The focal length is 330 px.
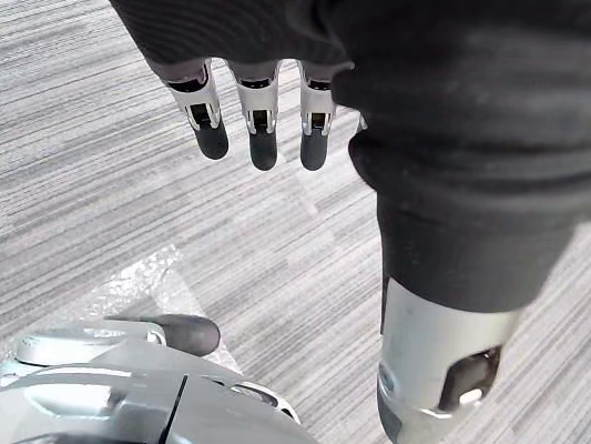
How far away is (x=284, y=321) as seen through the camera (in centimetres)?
57.1

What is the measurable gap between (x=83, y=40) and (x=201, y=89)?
0.567m

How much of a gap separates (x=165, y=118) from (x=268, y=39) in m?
0.552

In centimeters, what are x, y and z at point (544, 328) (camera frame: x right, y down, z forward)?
(58.9, 25.0, 77.2)

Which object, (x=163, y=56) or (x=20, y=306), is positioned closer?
(x=163, y=56)

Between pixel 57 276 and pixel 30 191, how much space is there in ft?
0.427

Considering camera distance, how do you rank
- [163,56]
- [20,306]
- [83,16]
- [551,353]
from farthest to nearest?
[551,353] → [83,16] → [20,306] → [163,56]

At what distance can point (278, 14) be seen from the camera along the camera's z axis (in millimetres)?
71

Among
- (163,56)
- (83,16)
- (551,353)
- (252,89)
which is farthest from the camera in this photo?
(551,353)

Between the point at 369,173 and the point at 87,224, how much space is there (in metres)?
0.551

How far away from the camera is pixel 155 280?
0.521 meters

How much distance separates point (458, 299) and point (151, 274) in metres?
0.529

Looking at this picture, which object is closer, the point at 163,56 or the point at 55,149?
the point at 163,56

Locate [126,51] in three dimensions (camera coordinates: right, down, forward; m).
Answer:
(-0.277, -0.278, 0.577)

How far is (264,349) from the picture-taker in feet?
1.814

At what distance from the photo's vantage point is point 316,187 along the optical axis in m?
0.637

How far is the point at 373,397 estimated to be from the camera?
23.28 inches

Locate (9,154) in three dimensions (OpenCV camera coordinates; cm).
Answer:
(-41.4, -9.6, 49.7)

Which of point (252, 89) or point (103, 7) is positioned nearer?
point (252, 89)

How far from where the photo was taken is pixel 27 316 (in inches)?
18.26

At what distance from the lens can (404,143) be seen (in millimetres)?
58

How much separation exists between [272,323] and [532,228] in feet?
1.787

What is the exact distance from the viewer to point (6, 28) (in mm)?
529
